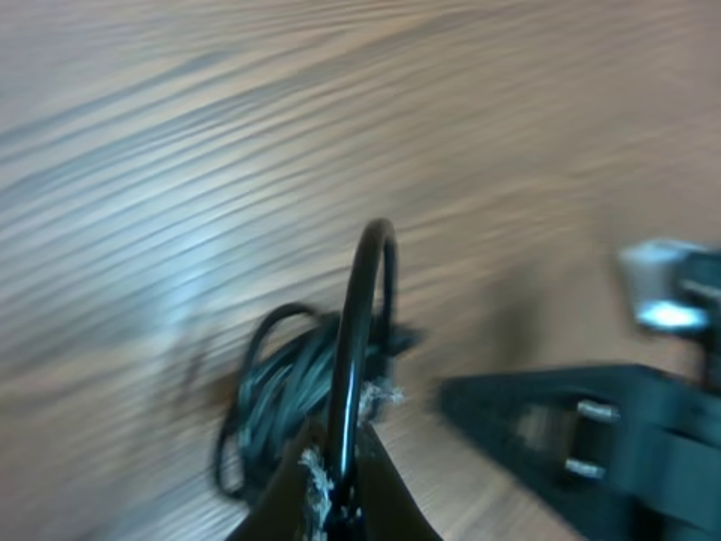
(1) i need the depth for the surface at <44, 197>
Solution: 8.3in
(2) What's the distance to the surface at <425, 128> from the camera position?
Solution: 12.2in
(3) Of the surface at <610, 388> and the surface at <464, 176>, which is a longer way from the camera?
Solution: The surface at <464, 176>
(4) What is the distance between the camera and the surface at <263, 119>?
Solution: 10.3in
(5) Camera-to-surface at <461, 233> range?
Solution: 12.3in
